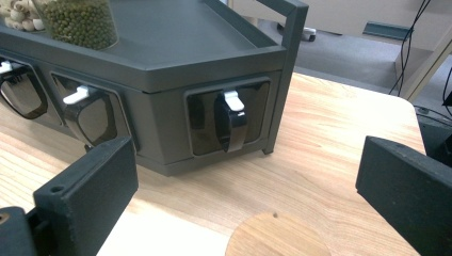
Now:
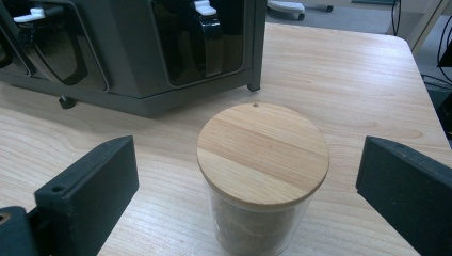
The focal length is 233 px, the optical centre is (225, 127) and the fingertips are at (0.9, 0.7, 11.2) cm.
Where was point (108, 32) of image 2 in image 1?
[143, 114]
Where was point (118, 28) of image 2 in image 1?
[154, 114]
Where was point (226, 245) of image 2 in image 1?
out of view
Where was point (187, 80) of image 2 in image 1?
[208, 150]
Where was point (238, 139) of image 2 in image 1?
out of view
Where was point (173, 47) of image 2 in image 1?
[200, 126]
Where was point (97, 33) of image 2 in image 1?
[134, 114]
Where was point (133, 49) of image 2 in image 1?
[164, 128]
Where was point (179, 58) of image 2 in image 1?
[203, 131]
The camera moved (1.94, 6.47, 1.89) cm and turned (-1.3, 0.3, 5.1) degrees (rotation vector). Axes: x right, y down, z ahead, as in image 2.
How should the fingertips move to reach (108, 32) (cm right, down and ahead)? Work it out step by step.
Same point in image 1: (143, 114)
Lens distortion: small
Without the rotation = (143, 114) rotated by (1.3, -0.3, -5.1) degrees = (140, 116)
Parallax in y = 116 - 32 = 84 px
Pixels from centre = 116 - 127 = -11 px
Depth = (focal length × move down - pixels from centre × move ahead) / parallax = (233 × 6.47 - (-11) × 1.89) / 84 = (1507.51 - (-20.79)) / 84 = 1528.3 / 84 = 18.2 cm
Right of the camera ≈ -9.3 cm
Down from the camera ≈ -7.5 cm
From the fingertips = (right, down, depth) - fingertips = (-9.3, -7.5, 18.2) - (0.9, 0.7, 11.2) = (-10.2, -8.2, 7.0) cm
Between the fingers? no
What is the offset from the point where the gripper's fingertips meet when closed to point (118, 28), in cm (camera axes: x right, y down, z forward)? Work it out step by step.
Same point in image 1: (154, 114)
Lens distortion: small
Without the rotation = (154, 114) rotated by (1.3, -0.3, -5.1) degrees = (151, 115)
Parallax in y = 115 - 28 = 87 px
Pixels from centre = 115 - 127 = -12 px
Depth = (focal length × move down - pixels from centre × move ahead) / parallax = (233 × 6.47 - (-12) × 1.89) / 87 = (1507.51 - (-22.68)) / 87 = 1530.19 / 87 = 17.6 cm
Right of the camera ≈ -8.2 cm
Down from the camera ≈ -7.6 cm
From the fingertips = (right, down, depth) - fingertips = (-8.2, -7.6, 17.6) - (0.9, 0.7, 11.2) = (-9.1, -8.3, 6.4) cm
Between the fingers? no
